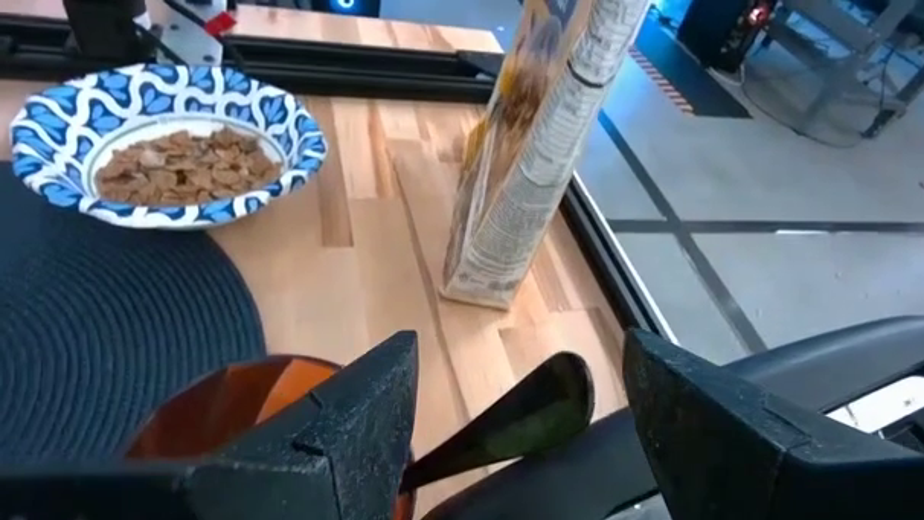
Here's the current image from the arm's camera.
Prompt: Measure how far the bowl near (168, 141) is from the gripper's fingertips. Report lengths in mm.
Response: approximately 389 mm

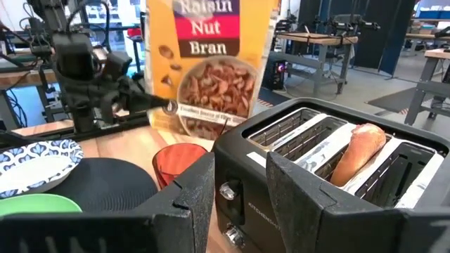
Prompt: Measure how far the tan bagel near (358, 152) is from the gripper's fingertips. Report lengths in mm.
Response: approximately 202 mm

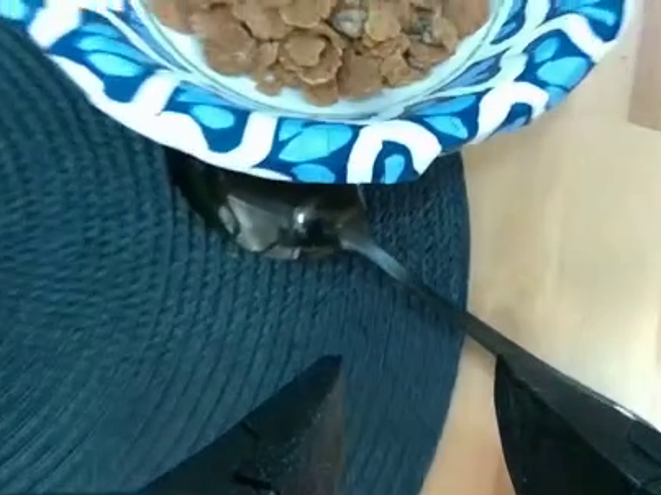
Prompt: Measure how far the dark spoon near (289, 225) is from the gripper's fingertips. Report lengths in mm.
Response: approximately 81 mm

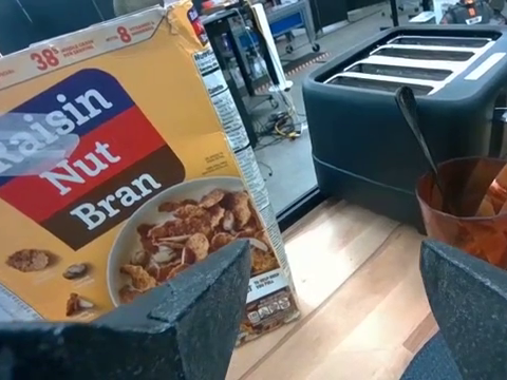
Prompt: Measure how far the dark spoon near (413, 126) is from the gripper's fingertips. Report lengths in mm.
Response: approximately 230 mm

